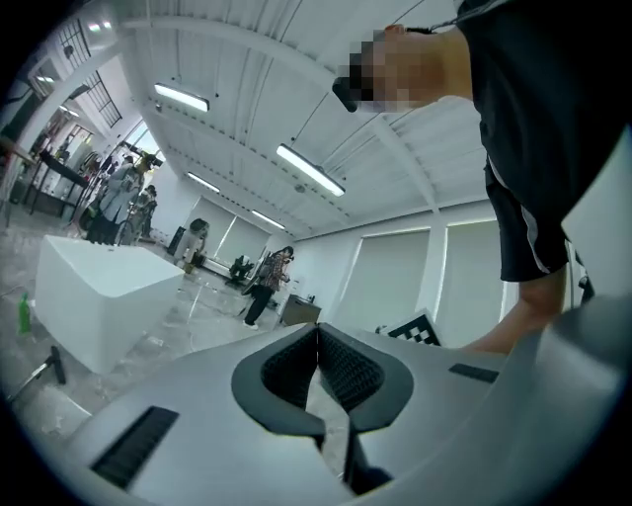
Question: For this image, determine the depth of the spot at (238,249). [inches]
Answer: 180.7 in

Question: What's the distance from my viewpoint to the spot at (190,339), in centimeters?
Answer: 119.5 cm

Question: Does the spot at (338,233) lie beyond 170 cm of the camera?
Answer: yes

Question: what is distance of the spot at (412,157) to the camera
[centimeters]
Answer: 146.3 cm

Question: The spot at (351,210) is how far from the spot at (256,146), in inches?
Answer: 90.7 in

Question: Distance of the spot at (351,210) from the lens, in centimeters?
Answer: 319.4 cm

